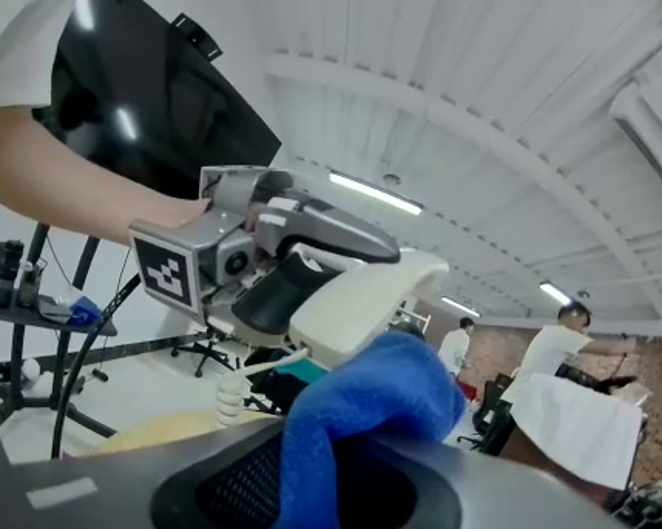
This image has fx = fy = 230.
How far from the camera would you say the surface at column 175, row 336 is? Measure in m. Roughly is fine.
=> 2.0 m
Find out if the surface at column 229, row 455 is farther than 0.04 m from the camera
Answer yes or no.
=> yes
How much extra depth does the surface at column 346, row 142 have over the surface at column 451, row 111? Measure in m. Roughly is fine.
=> 1.1 m
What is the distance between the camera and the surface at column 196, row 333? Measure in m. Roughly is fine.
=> 2.2 m
